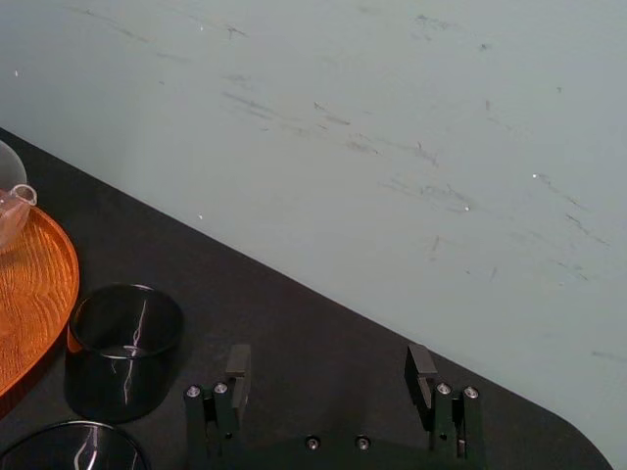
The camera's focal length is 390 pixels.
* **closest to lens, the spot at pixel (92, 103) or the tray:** the tray
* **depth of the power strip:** not in the image
